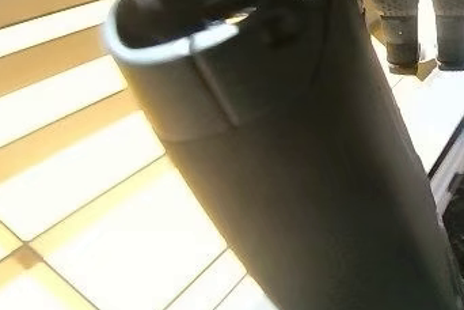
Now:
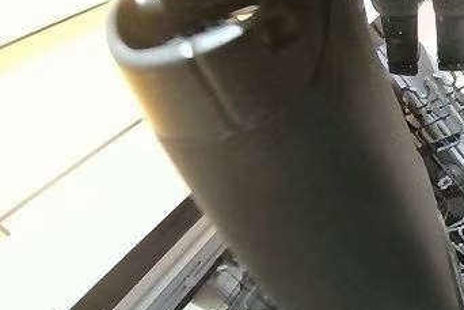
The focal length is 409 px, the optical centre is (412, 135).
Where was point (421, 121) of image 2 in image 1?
out of view
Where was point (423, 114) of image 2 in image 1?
out of view
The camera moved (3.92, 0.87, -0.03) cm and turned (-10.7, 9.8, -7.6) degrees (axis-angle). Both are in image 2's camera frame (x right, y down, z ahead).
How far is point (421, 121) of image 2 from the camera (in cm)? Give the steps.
Same point in image 1: out of view, so can't triangulate
Depth by eye ≈ 50.0 cm
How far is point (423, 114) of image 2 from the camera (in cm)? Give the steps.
Same point in image 1: out of view, so can't triangulate
Depth by eye ≈ 50.2 cm
